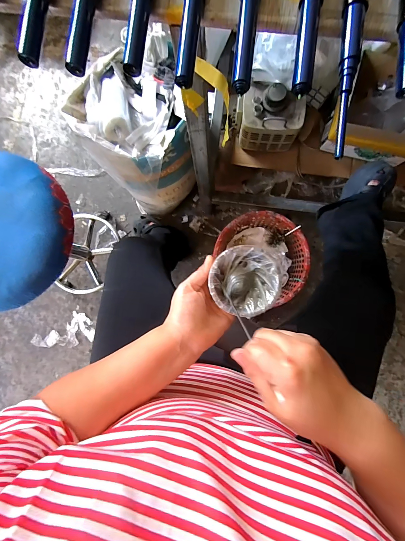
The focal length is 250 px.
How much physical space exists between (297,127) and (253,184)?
0.264m

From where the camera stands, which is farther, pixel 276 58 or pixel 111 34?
pixel 111 34

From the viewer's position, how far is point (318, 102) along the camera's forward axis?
869 millimetres

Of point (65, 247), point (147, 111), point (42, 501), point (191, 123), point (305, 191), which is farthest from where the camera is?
point (305, 191)

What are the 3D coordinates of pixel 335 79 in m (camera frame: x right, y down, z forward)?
(0.434, -0.621, 0.827)

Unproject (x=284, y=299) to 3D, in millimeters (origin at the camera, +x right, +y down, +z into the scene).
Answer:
(240, 84, 741)

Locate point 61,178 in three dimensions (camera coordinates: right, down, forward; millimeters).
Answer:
(-588, -385, 1060)

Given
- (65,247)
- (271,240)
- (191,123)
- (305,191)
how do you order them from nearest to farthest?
(191,123)
(65,247)
(271,240)
(305,191)

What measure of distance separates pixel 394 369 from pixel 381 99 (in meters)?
0.916

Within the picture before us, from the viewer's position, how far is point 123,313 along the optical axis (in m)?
0.532

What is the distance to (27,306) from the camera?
103.8cm

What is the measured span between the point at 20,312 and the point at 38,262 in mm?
732

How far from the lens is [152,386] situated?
12.03 inches

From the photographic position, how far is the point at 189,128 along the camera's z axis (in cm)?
47.0

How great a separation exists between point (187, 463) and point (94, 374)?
0.173m

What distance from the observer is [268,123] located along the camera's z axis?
0.772 m

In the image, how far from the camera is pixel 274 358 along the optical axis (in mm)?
205

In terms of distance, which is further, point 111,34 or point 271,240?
point 111,34

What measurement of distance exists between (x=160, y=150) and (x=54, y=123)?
0.746 m

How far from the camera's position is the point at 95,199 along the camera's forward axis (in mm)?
1050

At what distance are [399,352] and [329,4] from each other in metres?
1.095

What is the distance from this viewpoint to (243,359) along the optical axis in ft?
0.720
